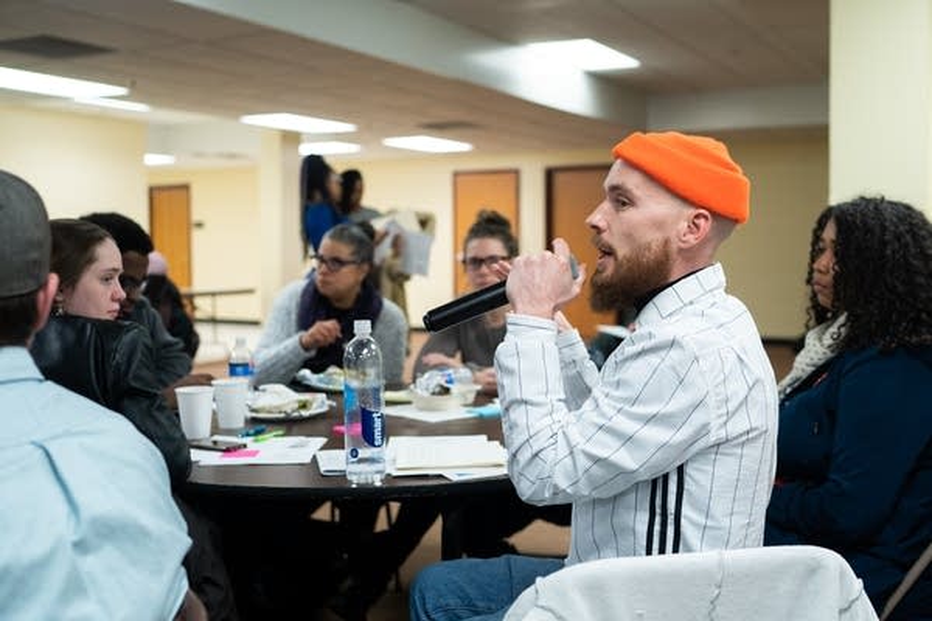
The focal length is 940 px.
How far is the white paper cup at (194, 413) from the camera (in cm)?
229.9
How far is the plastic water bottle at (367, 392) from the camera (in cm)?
203.1
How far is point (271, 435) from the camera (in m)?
2.375
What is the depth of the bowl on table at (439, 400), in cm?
274.2
